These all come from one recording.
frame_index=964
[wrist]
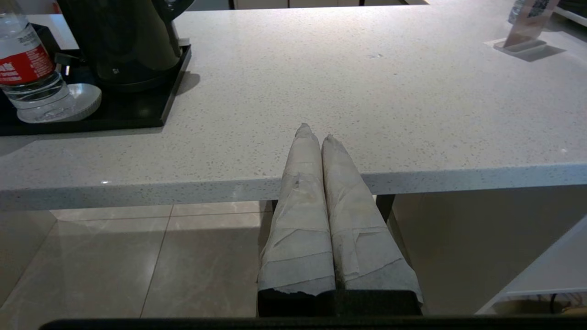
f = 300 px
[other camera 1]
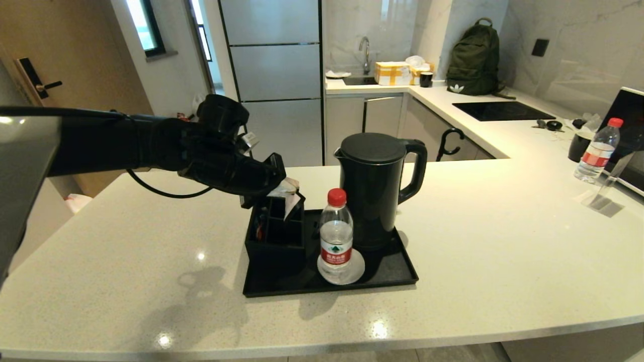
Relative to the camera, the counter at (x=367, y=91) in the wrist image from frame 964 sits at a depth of 44.5 cm.
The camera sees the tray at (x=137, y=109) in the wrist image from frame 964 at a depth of 41.4 cm.
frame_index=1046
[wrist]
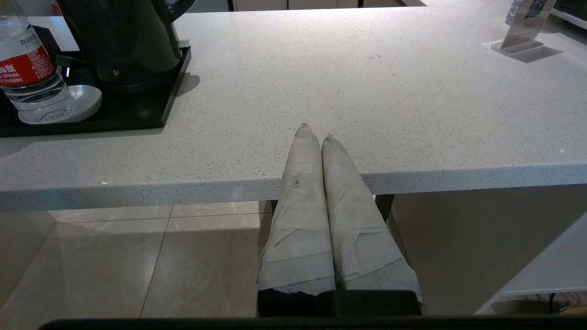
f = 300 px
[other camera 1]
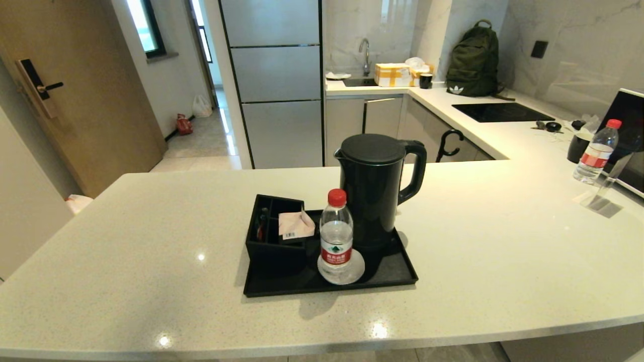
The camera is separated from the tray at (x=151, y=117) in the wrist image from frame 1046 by 40.3 cm.
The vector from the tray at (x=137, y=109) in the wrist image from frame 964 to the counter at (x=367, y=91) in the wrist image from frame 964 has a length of 33.6 cm.
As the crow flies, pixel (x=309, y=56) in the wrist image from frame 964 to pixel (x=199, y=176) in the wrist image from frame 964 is 31.4 cm.
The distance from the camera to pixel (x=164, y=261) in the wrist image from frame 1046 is 114.2 cm.
